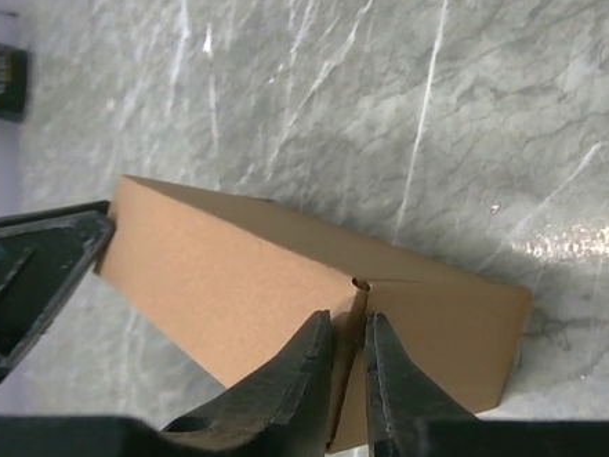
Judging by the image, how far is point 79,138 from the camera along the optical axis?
60.8 centimetres

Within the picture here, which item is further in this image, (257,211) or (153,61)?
(153,61)

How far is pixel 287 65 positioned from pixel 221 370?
0.673 feet

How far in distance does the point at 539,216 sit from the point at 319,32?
0.170 meters

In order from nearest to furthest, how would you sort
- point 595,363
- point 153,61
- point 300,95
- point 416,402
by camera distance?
1. point 416,402
2. point 595,363
3. point 300,95
4. point 153,61

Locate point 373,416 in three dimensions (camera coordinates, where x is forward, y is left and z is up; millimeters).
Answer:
(80, -10, -28)

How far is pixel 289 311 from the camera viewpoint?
0.163m

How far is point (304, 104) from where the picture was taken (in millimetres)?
315

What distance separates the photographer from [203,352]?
0.639ft

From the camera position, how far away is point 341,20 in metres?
0.295

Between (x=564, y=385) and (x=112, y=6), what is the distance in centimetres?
52.9

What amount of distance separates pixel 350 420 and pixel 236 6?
1.015 feet

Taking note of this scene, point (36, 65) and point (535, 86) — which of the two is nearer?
point (535, 86)

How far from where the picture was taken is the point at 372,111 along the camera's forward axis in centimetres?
27.3

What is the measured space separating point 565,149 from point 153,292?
17.2cm

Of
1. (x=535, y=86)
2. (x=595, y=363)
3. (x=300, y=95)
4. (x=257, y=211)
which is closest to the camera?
(x=595, y=363)

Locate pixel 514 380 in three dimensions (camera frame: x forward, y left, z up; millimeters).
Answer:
(204, -83, -60)

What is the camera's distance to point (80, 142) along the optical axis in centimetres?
60.4

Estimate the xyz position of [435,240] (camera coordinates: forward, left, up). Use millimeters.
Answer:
(238, -58, -6)

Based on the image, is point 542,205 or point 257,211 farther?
point 257,211

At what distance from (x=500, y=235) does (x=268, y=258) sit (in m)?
0.098

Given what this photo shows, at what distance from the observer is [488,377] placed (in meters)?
0.194

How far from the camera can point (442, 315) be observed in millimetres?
168
